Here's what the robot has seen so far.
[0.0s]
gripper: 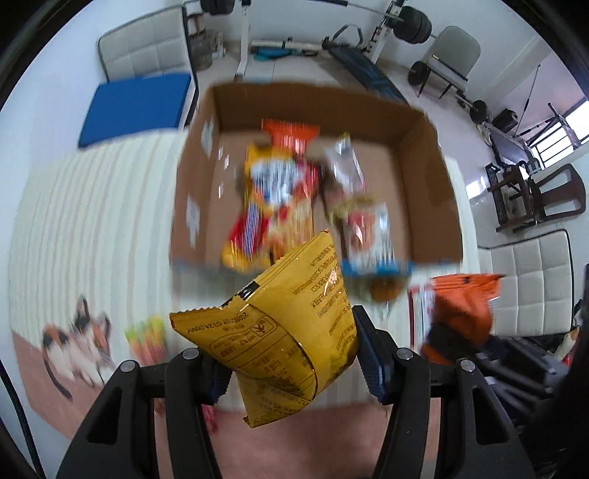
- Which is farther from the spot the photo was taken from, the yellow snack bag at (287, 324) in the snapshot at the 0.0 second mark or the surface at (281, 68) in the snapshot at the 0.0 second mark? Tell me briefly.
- My answer is the surface at (281, 68) in the snapshot at the 0.0 second mark.
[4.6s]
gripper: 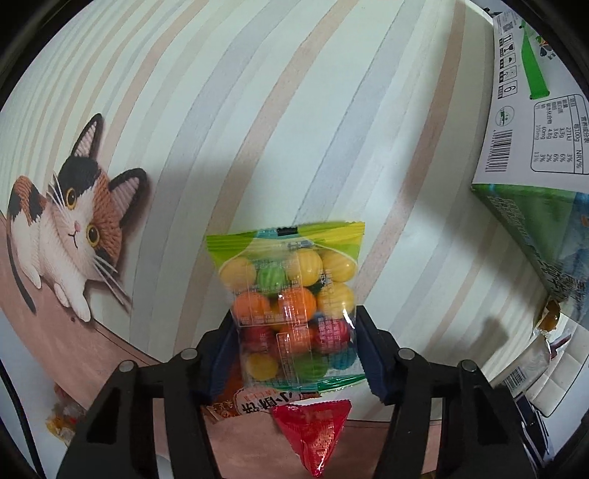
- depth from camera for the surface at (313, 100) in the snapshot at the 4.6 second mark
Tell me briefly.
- Around 10.4 cm.
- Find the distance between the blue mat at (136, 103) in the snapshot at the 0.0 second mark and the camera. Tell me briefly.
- Looks like 52.5 cm.
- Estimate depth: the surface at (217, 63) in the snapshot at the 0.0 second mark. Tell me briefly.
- I'd say 127.0 cm.
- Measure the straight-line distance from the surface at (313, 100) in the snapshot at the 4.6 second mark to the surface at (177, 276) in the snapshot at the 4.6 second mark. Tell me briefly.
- 13.2 cm
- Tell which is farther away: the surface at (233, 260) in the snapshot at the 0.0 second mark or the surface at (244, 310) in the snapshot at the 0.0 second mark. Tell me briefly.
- That would be the surface at (233, 260) in the snapshot at the 0.0 second mark.
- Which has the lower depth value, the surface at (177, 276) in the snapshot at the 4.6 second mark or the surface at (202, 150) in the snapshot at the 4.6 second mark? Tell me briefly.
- Going with the surface at (202, 150) in the snapshot at the 4.6 second mark.
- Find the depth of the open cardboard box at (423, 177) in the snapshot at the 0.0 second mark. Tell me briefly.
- Maybe 30.1 cm.
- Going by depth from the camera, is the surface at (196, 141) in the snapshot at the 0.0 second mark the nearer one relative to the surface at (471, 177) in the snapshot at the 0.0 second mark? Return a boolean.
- true
